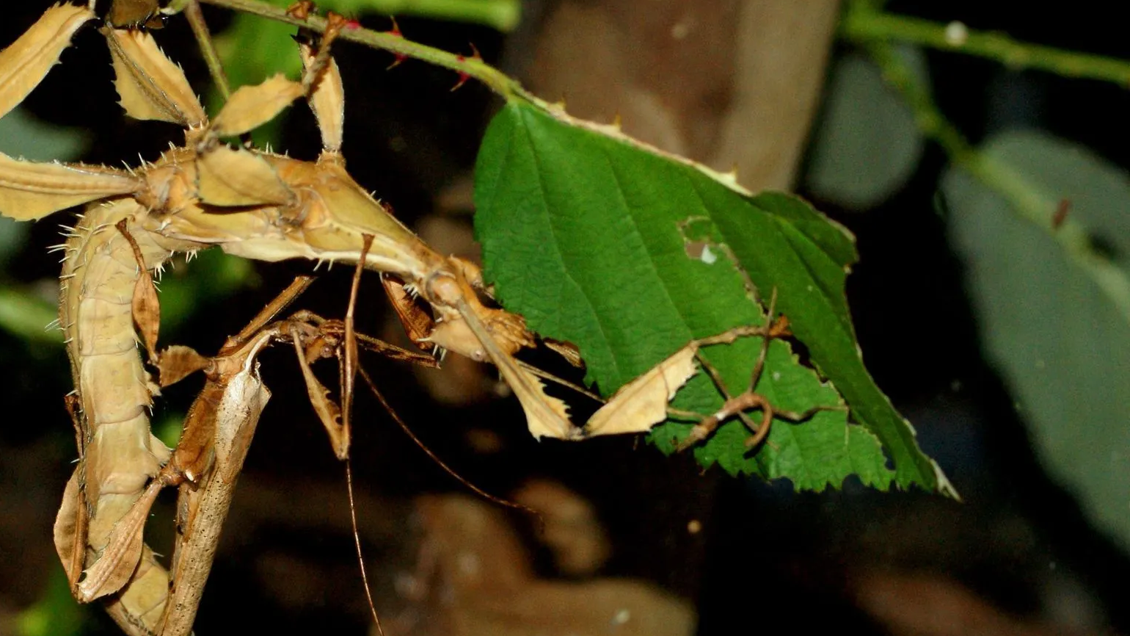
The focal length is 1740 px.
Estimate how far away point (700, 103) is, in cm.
26.7
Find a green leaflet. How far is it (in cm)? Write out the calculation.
Location: (682, 286)
Edges: (484, 140), (946, 484)
Span in pixels = sqrt((946 - 484)^2 + (484 - 140)^2) = 576 px
Actual span: about 7.8 cm
Distance = focal length * actual span / span in pixels = 1740 * 7.8 / 576 = 23.6 cm
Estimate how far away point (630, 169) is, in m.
0.232
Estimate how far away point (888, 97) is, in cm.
34.7
